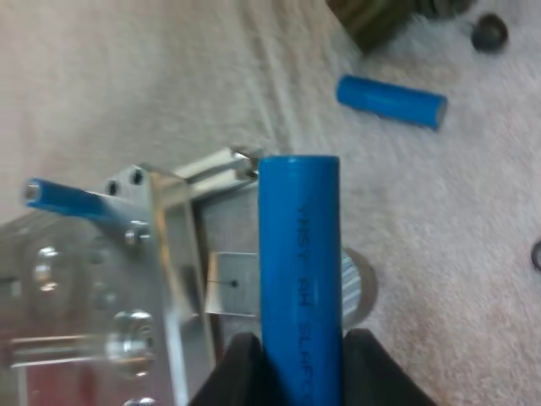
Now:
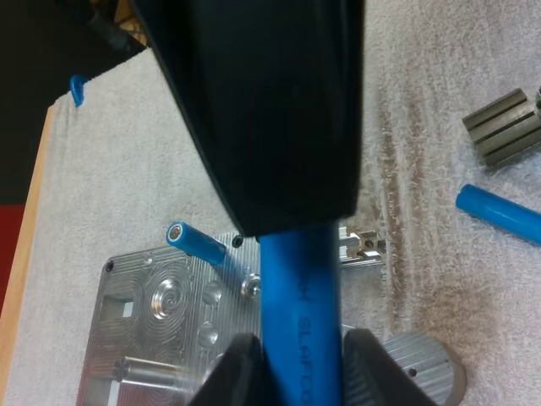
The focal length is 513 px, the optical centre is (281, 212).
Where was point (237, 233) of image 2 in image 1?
[111, 179]
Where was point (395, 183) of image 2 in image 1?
[273, 90]
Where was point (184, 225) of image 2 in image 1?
[42, 182]
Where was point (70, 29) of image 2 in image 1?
out of view
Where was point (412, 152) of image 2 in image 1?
[285, 52]
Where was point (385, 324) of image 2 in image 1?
hidden
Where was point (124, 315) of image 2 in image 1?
[13, 295]
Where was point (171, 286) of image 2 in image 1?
[53, 253]
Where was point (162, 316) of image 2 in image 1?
[52, 288]
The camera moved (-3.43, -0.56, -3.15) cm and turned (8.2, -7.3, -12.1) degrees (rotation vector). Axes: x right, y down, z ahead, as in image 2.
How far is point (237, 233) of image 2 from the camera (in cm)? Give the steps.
In image 1: (111, 179)
Lens distortion: small
Corrected for the turn = (111, 179) rotated by (-8.2, 7.3, 12.1) degrees = (184, 225)
Shift in x = 184 - 237 = -53 px
Pixels from centre = 184 - 281 = -97 px
Depth = (focal length * move right - pixels from centre * move ahead) / shift = (513 * (-3.43) - (-97) * (-3.15)) / (-53) = (-1759.59 - 305.55) / (-53) = -2065.14 / (-53) = 39.0 cm
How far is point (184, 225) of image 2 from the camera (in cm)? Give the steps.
In image 1: (42, 182)
Lens distortion: small
Corrected for the turn = (42, 182) rotated by (-8.2, 7.3, 12.1) degrees = (121, 214)
Shift in x = 121 - 184 = -63 px
Pixels from centre = 121 - 281 = -160 px
Depth = (focal length * move right - pixels from centre * move ahead) / shift = (513 * (-3.43) - (-160) * (-3.15)) / (-63) = (-1759.59 - 504) / (-63) = -2263.59 / (-63) = 35.9 cm
